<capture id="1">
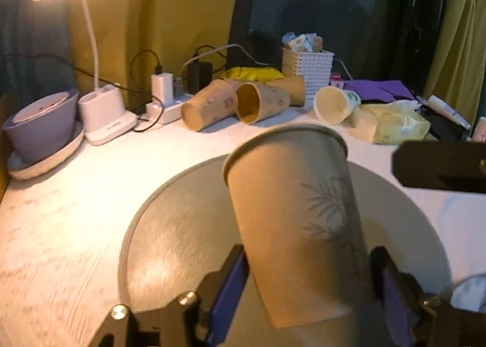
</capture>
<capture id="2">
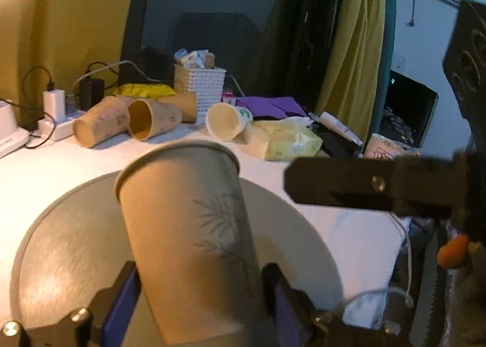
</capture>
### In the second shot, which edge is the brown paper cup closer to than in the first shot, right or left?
left

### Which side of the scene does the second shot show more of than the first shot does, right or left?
right

